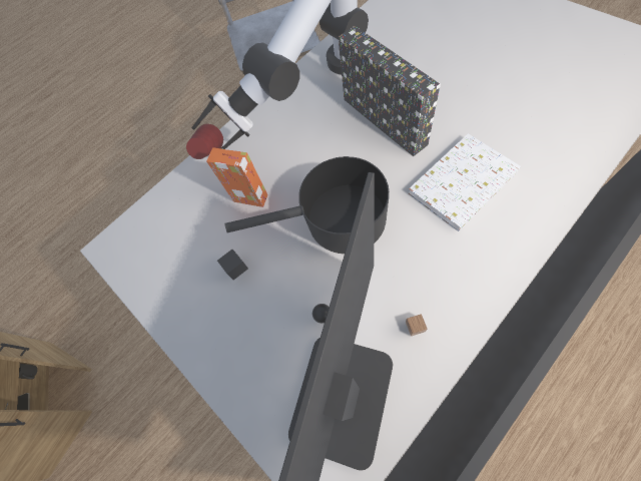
Input: depth of the cup seen at column 204, row 141
Tell me briefly.
Output: The cup seen at column 204, row 141 sits about 91.2 cm away.
Input: Please report the distance between the lens and the block seen at column 416, row 325. Tell me briefly.
Output: 75.8 cm, roughly.
Input: What is the direct line distance between the spot at column 91, row 401 and the pot seen at column 331, row 202? Tell me briefly.
Output: approx 161.4 cm
Input: How long would a straight line from the box seen at column 388, row 90 to the spot at column 322, row 410 be? Tell me briefly.
Output: The distance is about 71.2 cm.
Input: What's the distance to the spot at column 98, row 133 from the camera position? Tell me briefly.
Output: That's 248.6 cm.
Input: What is the range offset of the spot at column 91, row 401 behind the spot at column 518, row 399? Tell me briefly.
Output: 113.0 cm behind.
Input: The box seen at column 388, row 90 is it farther from camera than the spot at column 322, row 410?
Output: Yes.
